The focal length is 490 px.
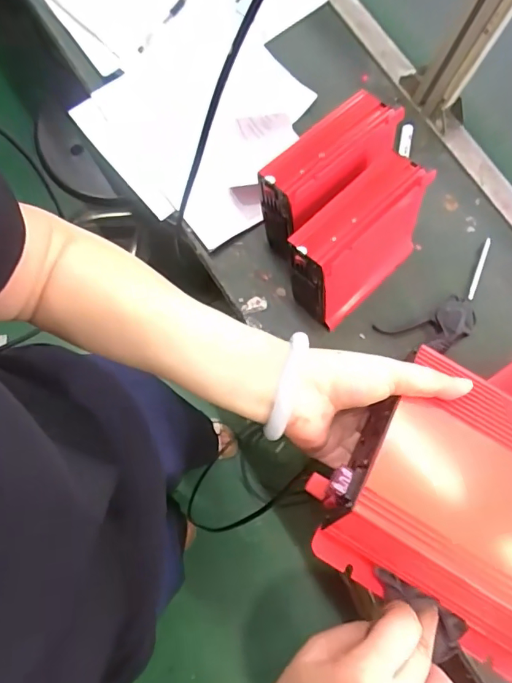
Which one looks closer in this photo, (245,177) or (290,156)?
(290,156)

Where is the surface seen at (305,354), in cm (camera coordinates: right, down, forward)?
(3.3, 0.9, 32.9)

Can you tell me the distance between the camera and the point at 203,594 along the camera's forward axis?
4.062ft

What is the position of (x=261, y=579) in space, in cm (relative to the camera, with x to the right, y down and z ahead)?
(1.4, 58.9, 122.1)

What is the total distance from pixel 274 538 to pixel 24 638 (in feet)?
3.557

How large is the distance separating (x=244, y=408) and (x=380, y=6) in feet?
4.755

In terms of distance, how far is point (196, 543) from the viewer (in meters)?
1.258

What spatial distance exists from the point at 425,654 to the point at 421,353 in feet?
0.630

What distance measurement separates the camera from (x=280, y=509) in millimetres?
1224

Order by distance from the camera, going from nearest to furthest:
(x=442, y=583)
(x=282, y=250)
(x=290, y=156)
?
(x=442, y=583)
(x=290, y=156)
(x=282, y=250)

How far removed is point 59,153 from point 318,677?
0.998 metres

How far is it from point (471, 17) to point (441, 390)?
480 millimetres

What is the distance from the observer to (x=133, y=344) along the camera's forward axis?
0.334 m

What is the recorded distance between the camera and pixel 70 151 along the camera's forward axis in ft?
3.175

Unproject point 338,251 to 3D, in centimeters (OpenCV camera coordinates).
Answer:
(8.8, -9.6, 52.6)

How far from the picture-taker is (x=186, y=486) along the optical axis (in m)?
1.219

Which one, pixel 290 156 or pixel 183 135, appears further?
pixel 183 135

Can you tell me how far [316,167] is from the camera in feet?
1.853

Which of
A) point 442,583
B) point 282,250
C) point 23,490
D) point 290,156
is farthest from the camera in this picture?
point 282,250

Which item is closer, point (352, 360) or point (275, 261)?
point (352, 360)

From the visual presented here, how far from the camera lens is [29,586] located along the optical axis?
0.220 metres

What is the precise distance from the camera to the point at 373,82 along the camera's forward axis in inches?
29.04

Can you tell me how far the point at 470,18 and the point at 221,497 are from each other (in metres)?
1.102
